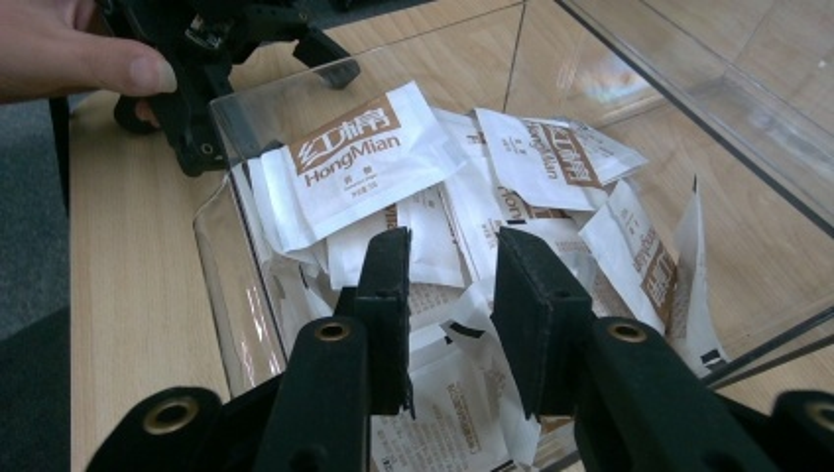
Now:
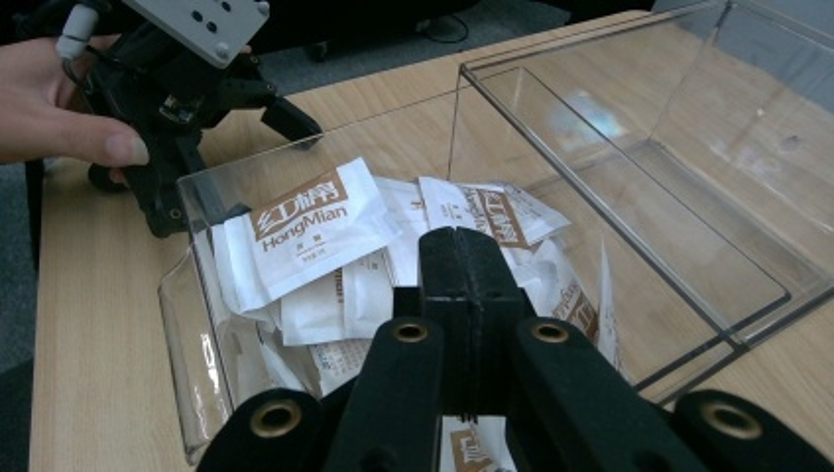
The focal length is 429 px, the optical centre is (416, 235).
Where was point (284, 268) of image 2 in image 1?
[330, 204]
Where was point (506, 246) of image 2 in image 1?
[578, 185]
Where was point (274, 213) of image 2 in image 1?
[316, 144]
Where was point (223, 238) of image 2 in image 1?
[260, 173]
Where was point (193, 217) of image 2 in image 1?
[228, 143]
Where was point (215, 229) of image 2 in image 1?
[251, 162]
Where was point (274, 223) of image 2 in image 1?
[317, 154]
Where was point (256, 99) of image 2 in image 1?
[288, 29]
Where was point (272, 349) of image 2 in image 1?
[317, 293]
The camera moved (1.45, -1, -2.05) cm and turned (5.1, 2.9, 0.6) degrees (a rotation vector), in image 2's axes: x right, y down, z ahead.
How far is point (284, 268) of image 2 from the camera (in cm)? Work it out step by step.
Match in image 1: (330, 204)
Lens distortion: small
With the camera's turn undone = (330, 204) rotated by (-5.1, -2.9, -0.6) degrees = (307, 243)
Parallax in y = 243 − 268 = -25 px
Pixels from centre = 243 − 235 = 8 px
Depth = (focal length × move down − pixels from centre × move ahead) / parallax = (429 × (-1) − 8 × (-2.05)) / (-25) = (-429 − (-16.4)) / (-25) = -412.6 / (-25) = 16.5 cm
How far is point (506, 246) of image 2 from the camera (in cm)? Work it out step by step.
Match in image 1: (578, 185)
Lens distortion: small
With the camera's turn undone = (578, 185) rotated by (-5.1, -2.9, -0.6) degrees = (552, 222)
Parallax in x = 552 − 506 = 46 px
Pixels from centre = 552 − 416 = 136 px
Depth = (focal length × move right − pixels from centre × move ahead) / parallax = (429 × 1.45 − 136 × (-2.05)) / 46 = (622.05 − (-278.8)) / 46 = 900.85 / 46 = 19.6 cm
